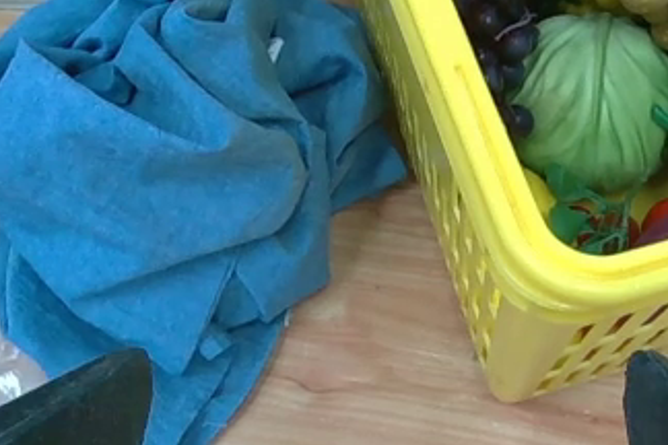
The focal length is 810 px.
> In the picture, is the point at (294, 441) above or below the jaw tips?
Below
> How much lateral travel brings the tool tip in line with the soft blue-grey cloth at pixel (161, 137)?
Left: 9.8 cm
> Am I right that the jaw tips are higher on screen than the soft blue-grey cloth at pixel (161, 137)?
No
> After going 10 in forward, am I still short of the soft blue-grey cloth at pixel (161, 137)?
No
